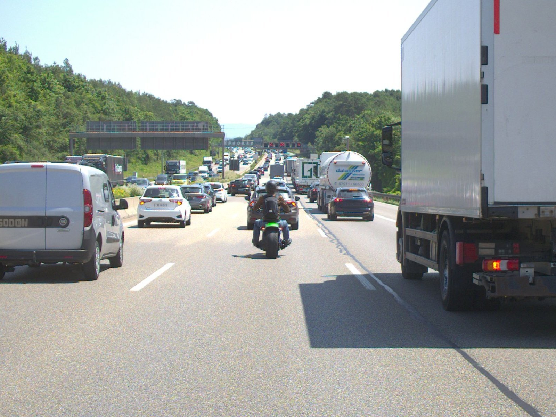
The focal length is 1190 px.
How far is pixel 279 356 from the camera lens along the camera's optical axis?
10.7 m

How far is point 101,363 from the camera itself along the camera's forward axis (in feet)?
33.2

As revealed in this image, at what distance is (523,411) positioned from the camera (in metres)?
8.12

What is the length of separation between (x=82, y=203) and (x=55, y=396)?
9.74 metres

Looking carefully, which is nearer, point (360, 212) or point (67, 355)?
point (67, 355)

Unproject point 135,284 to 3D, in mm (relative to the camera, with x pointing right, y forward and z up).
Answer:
(-2191, 18282, -1151)

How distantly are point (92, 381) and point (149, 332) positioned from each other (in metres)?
3.10

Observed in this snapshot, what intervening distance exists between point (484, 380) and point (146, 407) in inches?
111

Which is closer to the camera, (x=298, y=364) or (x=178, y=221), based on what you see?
(x=298, y=364)

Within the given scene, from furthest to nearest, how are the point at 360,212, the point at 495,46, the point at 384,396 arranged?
1. the point at 360,212
2. the point at 495,46
3. the point at 384,396

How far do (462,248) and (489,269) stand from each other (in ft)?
2.47

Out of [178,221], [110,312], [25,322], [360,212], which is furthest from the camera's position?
[360,212]

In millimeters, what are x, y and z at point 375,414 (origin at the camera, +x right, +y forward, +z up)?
(652, 7962, -1366)

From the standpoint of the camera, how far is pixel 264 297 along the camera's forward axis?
16111mm

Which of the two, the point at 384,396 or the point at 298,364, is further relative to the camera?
the point at 298,364

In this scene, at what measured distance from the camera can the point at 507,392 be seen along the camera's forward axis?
29.6ft

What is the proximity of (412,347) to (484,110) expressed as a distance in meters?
2.53

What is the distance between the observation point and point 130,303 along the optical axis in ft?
50.3

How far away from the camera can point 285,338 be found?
1188 cm

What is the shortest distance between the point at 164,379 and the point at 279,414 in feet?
5.96

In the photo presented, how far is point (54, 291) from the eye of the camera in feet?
55.8

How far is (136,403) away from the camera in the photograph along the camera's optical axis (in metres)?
8.31

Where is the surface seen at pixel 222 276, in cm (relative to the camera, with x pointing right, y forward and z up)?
(-92, 2001, -113)
